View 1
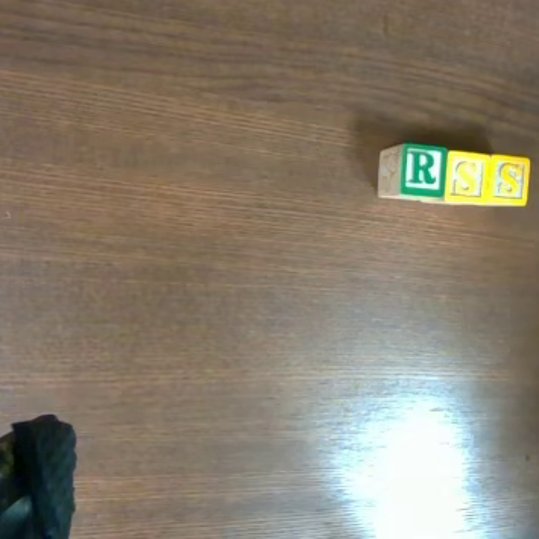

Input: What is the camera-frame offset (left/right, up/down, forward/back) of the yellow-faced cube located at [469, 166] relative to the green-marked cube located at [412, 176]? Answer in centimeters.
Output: 3.7 centimetres to the right, 0.8 centimetres up, 1.0 centimetres forward
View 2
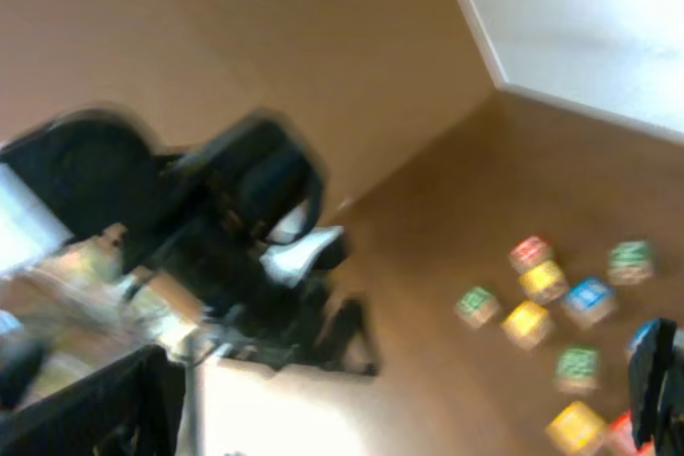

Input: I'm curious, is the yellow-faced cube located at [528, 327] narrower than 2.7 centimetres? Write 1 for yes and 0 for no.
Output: 0
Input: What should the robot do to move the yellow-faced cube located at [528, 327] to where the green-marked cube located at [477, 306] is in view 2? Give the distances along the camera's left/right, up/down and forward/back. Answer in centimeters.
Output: 5.0 centimetres to the left, 1.5 centimetres up, 4.1 centimetres forward
